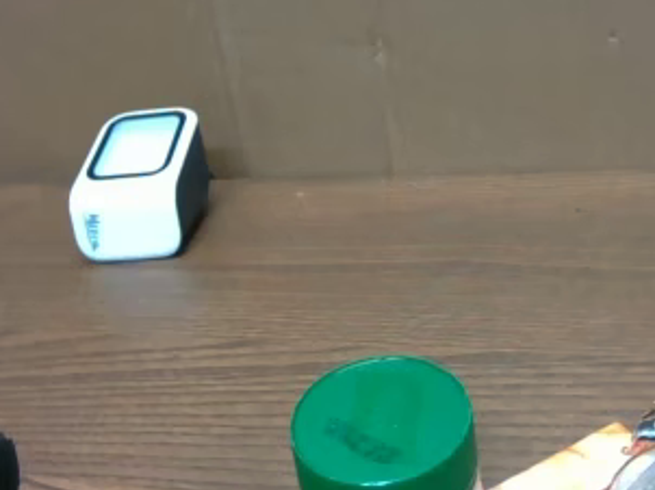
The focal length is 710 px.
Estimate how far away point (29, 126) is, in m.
0.751
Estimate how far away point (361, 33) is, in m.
0.616
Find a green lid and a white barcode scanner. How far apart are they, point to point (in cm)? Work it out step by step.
Green lid: at (384, 443), depth ≈ 24.1 cm
White barcode scanner: at (137, 196), depth ≈ 54.9 cm
Difference in the image plane ≈ 20.9 cm
Depth difference = 54.9 − 24.1 = 30.8 cm
Distance = √(difference in the image plane² + depth difference²) = √(20.9² + 30.8²) = 37.2 cm
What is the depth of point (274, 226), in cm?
59.8
